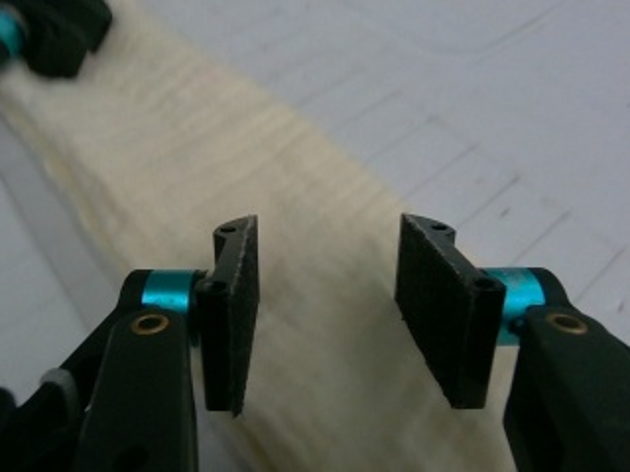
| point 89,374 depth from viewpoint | 6.3 cm |
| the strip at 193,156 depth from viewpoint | 15.0 cm |
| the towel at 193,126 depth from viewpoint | 15.8 cm |
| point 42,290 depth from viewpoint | 12.1 cm |
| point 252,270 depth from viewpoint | 9.4 cm |
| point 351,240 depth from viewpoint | 12.0 cm |
